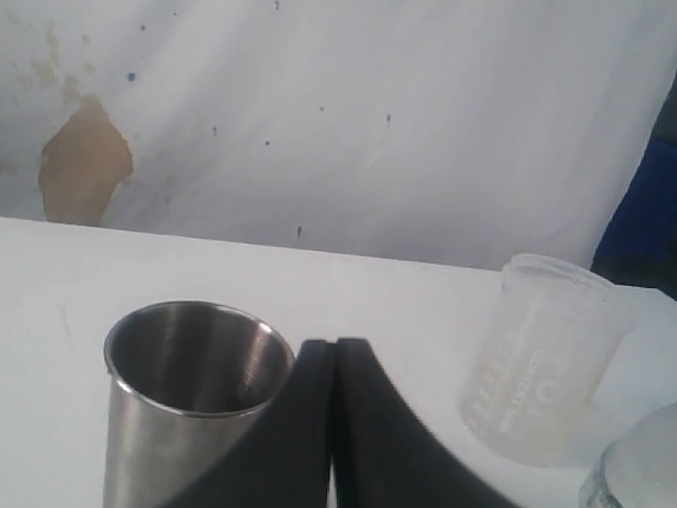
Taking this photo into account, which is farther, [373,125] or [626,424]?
[373,125]

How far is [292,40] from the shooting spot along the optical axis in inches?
28.01

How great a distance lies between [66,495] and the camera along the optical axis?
1.078 feet

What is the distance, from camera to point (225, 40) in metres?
0.694

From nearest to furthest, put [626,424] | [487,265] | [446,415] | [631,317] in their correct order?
[631,317] < [446,415] < [626,424] < [487,265]

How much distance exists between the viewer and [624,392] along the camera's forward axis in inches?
24.75

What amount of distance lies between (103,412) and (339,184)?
19.37 inches

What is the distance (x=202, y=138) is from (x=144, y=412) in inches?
21.82

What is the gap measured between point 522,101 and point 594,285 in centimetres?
42.3

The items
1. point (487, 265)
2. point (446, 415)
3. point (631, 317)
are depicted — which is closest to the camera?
point (631, 317)

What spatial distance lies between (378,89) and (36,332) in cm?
50.9

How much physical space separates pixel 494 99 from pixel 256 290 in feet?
1.443

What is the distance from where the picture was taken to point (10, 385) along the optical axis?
389 mm

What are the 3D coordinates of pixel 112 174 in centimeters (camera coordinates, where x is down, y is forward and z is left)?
(-10.1, 73.1, 28.7)

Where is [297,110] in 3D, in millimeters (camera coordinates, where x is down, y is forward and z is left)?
(-188, 752, 54)

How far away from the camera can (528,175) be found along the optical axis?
0.879 metres

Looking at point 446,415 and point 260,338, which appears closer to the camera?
point 260,338

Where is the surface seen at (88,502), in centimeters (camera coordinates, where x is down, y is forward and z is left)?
(13.6, 32.9, 13.7)

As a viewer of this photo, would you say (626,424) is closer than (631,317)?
No

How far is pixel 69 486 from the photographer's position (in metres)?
0.335

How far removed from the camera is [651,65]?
2.765 ft

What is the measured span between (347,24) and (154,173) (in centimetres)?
31.2

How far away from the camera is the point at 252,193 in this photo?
0.788 metres
